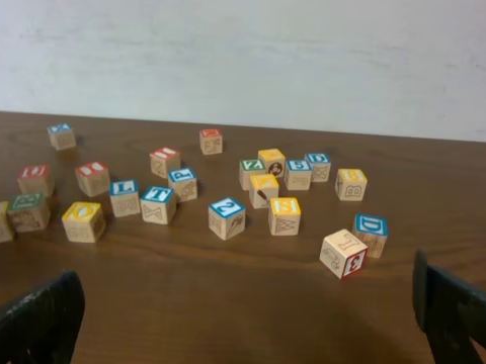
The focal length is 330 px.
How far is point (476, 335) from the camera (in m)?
0.072
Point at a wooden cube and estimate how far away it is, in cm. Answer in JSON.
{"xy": [342, 257], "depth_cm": 30.1}
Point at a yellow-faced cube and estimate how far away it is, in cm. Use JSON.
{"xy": [351, 177], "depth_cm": 40.8}
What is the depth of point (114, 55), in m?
0.570
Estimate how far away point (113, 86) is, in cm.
59.9
